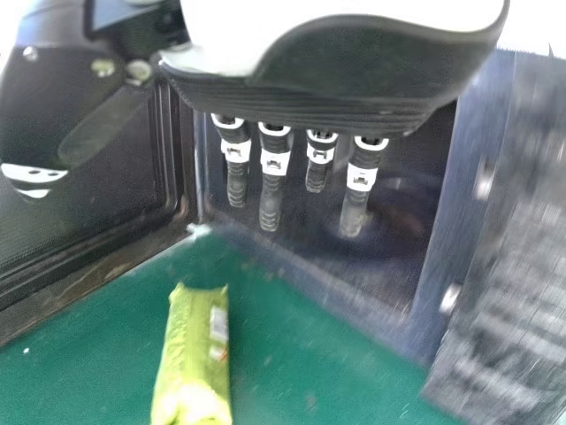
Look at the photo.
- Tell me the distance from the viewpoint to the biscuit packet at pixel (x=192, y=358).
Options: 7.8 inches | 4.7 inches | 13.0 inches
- 7.8 inches
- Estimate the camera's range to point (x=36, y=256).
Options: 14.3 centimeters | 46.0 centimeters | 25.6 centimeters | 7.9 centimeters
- 25.6 centimeters
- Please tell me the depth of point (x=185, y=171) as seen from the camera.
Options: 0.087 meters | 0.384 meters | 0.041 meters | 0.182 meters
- 0.384 meters
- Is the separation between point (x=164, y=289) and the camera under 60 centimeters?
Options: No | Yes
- Yes
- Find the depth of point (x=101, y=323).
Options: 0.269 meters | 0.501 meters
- 0.269 meters
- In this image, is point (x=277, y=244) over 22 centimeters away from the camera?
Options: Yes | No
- Yes
